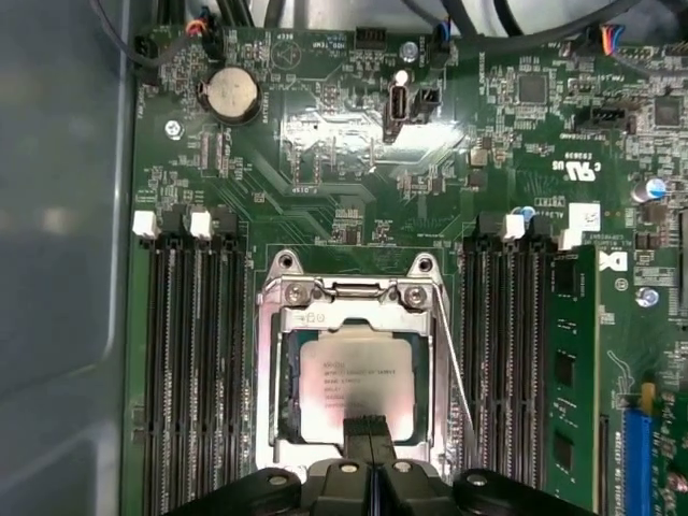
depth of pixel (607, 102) 7 in
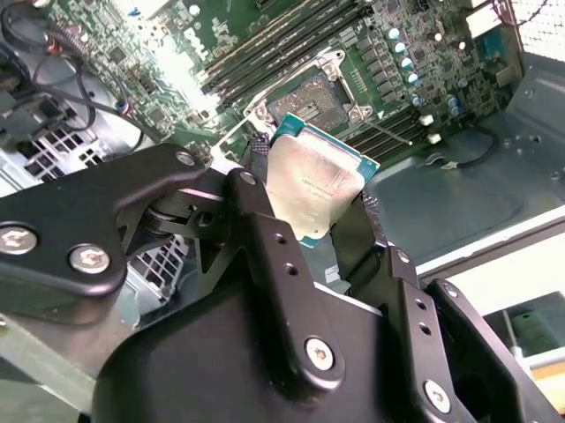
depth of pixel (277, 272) 3 in
